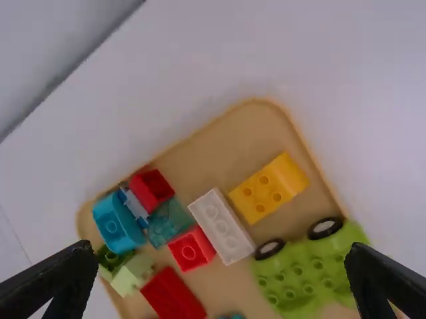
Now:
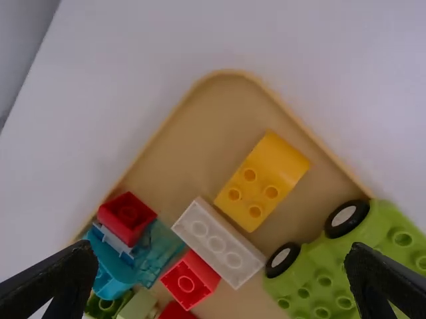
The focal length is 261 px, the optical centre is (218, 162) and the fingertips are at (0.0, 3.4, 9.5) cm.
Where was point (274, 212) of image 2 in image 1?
[274, 212]
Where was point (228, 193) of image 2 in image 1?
[243, 189]
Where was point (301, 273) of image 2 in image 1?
[281, 262]
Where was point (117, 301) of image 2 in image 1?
[119, 257]
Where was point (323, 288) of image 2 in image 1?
[295, 276]
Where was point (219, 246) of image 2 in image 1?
[223, 229]
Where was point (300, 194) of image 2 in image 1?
[295, 204]
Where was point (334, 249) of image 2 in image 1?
[310, 248]
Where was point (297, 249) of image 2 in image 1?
[283, 244]
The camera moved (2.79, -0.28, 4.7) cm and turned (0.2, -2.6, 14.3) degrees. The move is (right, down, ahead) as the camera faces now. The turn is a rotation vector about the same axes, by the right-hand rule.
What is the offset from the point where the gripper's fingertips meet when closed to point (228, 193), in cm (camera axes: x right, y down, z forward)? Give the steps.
In image 1: (243, 189)
Lens distortion: small
Corrected for the turn = (243, 189) rotated by (-0.2, 2.6, -14.3) degrees = (261, 182)
Disparity in x = 261 - 228 = 33 px
Pixels from centre = 261 - 218 = 43 px
Depth = (focal length * move right - pixels from centre * move ahead) / disparity = (261 * 2.79 - 43 * 4.7) / 33 = (728.19 - 202.1) / 33 = 526.09 / 33 = 15.9 cm
Right of the camera = (x - centre x) * depth / focal length = (228 - 218) * 15.9 / 261 = 0.6 cm
Down from the camera = (y - centre y) * depth / focal length = (193 - 162) * 15.9 / 261 = 1.9 cm
From the fingertips = (right, down, depth) - fingertips = (0.6, 1.9, 15.9) - (0.0, 3.4, 9.5) = (0.6, -1.5, 6.4) cm
If I closed now, would that point be between the fingertips? no
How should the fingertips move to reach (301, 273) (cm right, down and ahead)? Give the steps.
In image 1: (281, 262)
Lens distortion: small
Corrected for the turn = (281, 262) rotated by (-0.2, 2.6, -14.3) degrees = (317, 244)
Disparity in y = 244 - 273 = -29 px
Pixels from centre = 244 - 162 = 82 px
Depth = (focal length * move down - pixels from centre * move ahead) / disparity = (261 * (-0.28) - 82 * 4.7) / (-29) = (-73.08 - 385.4) / (-29) = -458.48 / (-29) = 15.8 cm
Right of the camera = (x - centre x) * depth / focal length = (301 - 218) * 15.8 / 261 = 5.0 cm
Down from the camera = (y - centre y) * depth / focal length = (273 - 162) * 15.8 / 261 = 6.7 cm
From the fingertips = (right, down, depth) - fingertips = (5.0, 6.7, 15.8) - (0.0, 3.4, 9.5) = (5.0, 3.3, 6.3) cm
If I closed now, would that point be between the fingertips? no
